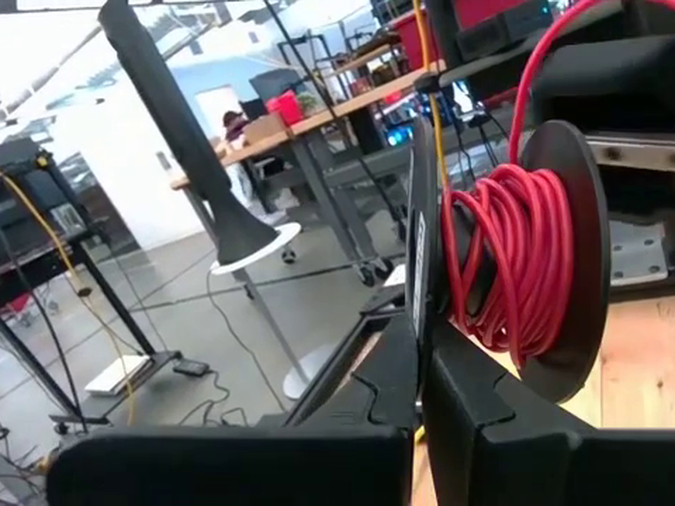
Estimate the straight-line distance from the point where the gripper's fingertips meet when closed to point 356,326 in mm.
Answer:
471

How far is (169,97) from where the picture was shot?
5.476 feet

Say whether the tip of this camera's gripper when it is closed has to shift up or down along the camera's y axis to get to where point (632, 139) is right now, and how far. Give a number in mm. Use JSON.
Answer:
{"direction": "up", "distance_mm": 56}

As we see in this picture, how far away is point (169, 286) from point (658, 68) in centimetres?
469.8

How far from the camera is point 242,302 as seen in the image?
340.6 cm

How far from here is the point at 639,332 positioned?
366mm

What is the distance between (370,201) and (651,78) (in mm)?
2580

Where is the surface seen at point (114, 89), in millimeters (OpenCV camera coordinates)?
(-2462, -1821, 5281)

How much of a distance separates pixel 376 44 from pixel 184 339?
2275mm

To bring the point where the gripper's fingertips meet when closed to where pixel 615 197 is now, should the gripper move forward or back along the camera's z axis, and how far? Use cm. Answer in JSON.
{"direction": "forward", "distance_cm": 5.2}

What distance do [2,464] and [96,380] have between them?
567 mm

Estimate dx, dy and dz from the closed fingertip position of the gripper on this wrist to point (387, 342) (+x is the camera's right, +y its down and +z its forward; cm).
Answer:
(-1.0, -0.3, -2.3)

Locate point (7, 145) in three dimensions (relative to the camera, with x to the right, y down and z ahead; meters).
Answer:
(-1.500, -0.491, 2.209)

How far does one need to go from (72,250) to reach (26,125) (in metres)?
3.398

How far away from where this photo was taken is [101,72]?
17.026ft

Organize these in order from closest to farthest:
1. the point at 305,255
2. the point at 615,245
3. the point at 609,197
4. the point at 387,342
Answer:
the point at 387,342 → the point at 609,197 → the point at 615,245 → the point at 305,255

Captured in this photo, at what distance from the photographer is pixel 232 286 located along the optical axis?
387.5 centimetres

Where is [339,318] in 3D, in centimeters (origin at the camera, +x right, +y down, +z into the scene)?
(1.7, 34.9, 243.8)

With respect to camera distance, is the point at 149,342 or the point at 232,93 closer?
the point at 149,342

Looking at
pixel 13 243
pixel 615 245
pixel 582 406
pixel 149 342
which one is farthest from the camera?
pixel 149 342

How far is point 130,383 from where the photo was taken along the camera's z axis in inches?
96.74

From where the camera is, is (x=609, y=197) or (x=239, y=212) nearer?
(x=609, y=197)

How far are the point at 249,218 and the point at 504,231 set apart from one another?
174.3 cm

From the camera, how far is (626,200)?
0.157m

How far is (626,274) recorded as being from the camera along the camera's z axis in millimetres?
409

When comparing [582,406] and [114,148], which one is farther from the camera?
[114,148]

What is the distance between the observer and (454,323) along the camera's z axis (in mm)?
103
